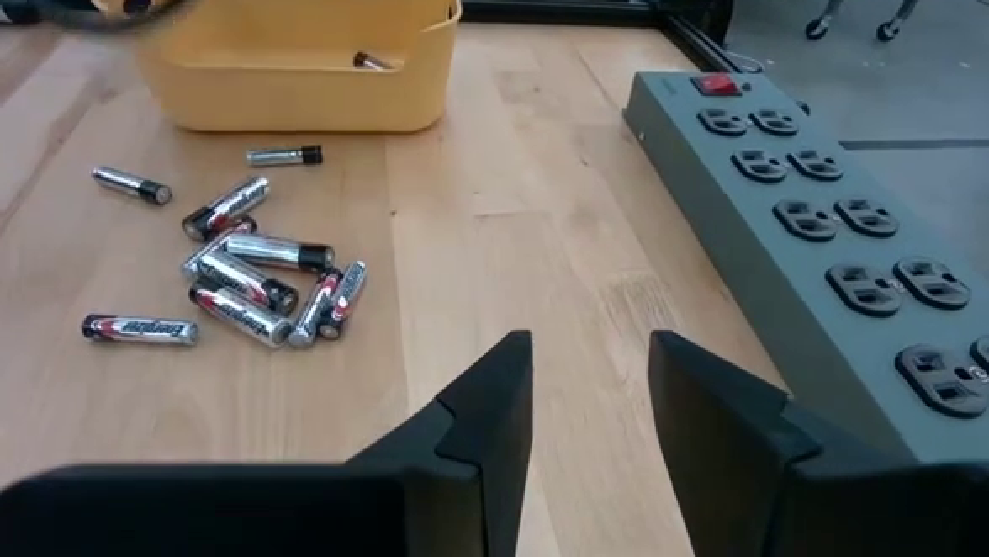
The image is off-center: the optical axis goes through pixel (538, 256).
From the spot where the gripper fingertips meet, where is the slim dark battery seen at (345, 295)? I want three numbers in millimeters, along the camera axes x right, y up, z forward.
(-102, 1, 144)
